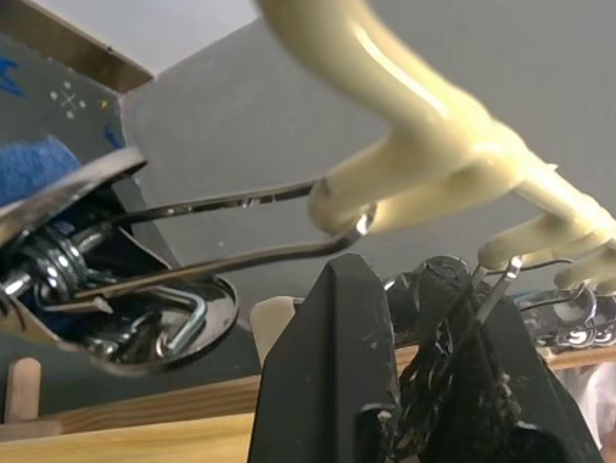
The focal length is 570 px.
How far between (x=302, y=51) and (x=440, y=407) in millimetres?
48

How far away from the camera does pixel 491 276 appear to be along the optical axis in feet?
0.321

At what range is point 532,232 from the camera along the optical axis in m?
0.081

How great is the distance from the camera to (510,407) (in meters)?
0.062

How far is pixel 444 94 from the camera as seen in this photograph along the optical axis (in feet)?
0.226

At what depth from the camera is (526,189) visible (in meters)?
0.073

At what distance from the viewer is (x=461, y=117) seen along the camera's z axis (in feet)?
0.226

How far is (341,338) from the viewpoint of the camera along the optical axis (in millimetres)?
69

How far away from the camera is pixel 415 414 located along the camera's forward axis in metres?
0.076

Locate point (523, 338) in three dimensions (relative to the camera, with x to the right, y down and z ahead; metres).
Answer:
(0.028, 0.014, 0.072)

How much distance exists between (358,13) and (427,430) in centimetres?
5.3

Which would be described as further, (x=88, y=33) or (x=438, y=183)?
(x=88, y=33)

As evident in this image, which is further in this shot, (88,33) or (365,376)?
(88,33)

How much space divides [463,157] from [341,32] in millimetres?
21

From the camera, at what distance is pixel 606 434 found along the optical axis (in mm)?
941

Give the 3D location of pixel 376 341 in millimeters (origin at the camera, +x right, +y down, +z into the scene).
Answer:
(9, 14, 70)

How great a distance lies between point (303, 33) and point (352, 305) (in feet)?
0.113

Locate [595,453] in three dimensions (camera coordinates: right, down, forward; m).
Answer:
(0.032, 0.025, 0.059)
